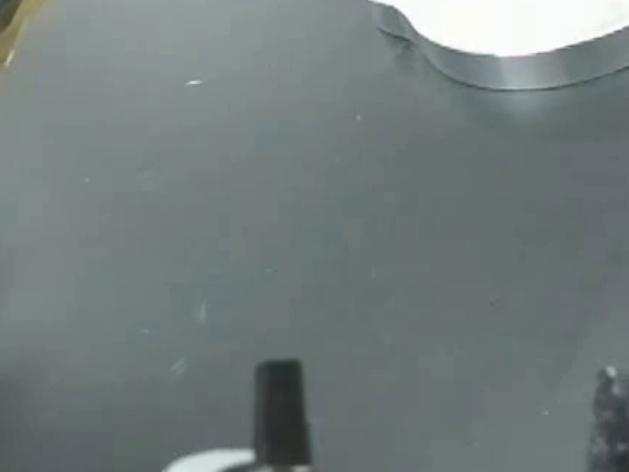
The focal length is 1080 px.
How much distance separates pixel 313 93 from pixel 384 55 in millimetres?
36

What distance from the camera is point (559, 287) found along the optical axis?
1.198ft

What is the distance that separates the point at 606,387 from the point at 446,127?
291 mm

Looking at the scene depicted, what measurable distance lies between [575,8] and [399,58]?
8.7 cm

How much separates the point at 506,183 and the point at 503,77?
2.21 inches

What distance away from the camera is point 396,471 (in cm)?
33.8

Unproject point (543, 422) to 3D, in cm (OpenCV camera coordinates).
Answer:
(7.0, 5.7, 33.1)

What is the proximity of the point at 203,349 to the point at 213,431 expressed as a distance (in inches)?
1.66

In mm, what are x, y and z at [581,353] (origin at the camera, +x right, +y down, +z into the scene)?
(84, 37, 342)

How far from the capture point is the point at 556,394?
1.101 ft

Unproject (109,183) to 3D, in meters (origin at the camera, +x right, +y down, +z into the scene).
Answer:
(-0.099, -0.025, 0.518)

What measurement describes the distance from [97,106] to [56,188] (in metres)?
0.063

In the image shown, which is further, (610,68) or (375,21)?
(375,21)

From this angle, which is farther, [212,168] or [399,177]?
[212,168]

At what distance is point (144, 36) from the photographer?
0.610m

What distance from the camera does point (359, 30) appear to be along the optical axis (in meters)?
0.523

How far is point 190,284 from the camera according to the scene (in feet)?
1.448

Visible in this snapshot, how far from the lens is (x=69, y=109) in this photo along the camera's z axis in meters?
0.585

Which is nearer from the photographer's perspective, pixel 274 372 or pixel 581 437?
pixel 274 372

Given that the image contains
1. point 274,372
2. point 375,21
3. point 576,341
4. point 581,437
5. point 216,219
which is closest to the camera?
point 274,372

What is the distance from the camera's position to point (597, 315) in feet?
1.153

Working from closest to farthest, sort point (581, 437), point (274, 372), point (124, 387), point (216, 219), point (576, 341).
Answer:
point (274, 372) → point (581, 437) → point (576, 341) → point (124, 387) → point (216, 219)

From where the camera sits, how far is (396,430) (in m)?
0.350
